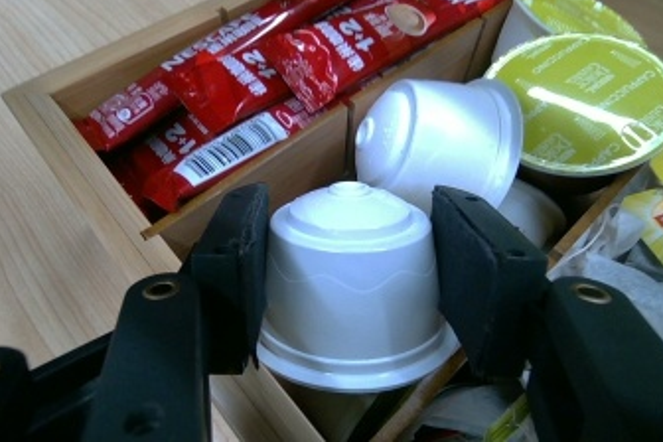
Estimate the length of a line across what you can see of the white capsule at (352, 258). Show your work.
Real span ≈ 4.3 cm
Edges: (352, 182), (352, 391)
Span in the image = 391 − 182 = 209 px
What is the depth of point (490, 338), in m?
0.07
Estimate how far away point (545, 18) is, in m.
0.14
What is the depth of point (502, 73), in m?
0.13
